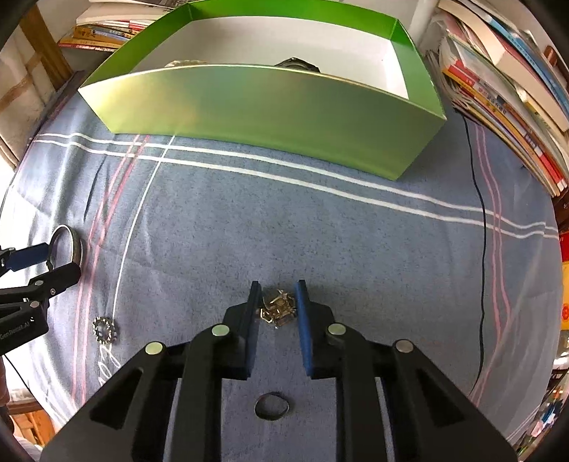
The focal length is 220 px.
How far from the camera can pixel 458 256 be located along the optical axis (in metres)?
0.138

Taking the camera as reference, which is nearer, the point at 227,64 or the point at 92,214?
the point at 227,64

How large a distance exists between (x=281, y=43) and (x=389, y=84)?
140mm

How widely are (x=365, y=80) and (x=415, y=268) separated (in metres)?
0.196

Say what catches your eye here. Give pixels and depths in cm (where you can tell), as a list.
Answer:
- small sparkly ring [106,331]
- green box [268,115]: 12.4 cm
- dark ring [272,406]
- black cable [485,231]

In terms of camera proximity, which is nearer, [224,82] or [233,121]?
[224,82]

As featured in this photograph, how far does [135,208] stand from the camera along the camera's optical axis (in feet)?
0.473

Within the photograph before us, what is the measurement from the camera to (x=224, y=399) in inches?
4.23

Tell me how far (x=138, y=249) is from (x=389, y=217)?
18.1cm

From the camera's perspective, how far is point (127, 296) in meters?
0.124

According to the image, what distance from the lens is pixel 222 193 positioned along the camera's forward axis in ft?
0.488

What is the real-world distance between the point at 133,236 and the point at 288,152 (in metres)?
0.132

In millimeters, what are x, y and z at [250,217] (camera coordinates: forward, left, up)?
(144, 22, 9)

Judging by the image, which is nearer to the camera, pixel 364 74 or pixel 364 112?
pixel 364 112

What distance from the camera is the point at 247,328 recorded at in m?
0.078

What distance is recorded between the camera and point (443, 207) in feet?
0.492

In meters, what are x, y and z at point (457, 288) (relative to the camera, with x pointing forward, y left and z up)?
(0.131, -0.135, -0.044)

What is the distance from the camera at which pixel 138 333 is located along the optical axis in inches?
4.60
